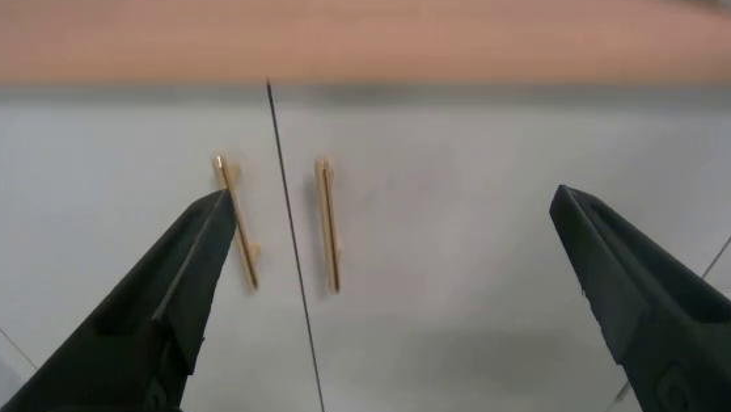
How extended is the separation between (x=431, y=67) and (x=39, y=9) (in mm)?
358

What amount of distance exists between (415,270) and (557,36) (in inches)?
9.43

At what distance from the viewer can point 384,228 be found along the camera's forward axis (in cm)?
38.5

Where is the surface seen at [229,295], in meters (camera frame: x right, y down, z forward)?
(-0.147, 0.097, 0.455)

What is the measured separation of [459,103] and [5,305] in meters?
0.540

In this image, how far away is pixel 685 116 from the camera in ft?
1.015

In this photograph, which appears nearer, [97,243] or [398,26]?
[398,26]

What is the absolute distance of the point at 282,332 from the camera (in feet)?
1.653

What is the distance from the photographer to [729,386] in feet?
0.215

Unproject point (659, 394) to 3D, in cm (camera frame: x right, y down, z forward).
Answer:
(5.9, 3.8, 8.2)

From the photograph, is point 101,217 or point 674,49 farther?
point 101,217

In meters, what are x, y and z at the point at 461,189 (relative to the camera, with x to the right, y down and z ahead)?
(0.080, -0.014, 0.353)

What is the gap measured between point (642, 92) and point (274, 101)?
0.258 m

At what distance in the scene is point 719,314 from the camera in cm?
8.1

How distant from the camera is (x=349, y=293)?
0.451m

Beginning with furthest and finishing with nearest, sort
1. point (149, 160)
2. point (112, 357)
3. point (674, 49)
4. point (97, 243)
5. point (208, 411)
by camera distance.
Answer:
1. point (208, 411)
2. point (97, 243)
3. point (149, 160)
4. point (674, 49)
5. point (112, 357)

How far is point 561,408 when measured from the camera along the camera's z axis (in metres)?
0.642

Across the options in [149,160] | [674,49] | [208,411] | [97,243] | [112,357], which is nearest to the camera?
[112,357]

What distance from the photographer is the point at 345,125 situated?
1.025 feet

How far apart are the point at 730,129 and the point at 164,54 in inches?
16.16

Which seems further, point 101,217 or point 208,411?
point 208,411

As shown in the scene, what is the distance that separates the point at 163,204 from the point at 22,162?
10.9 centimetres

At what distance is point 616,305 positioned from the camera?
0.315 feet
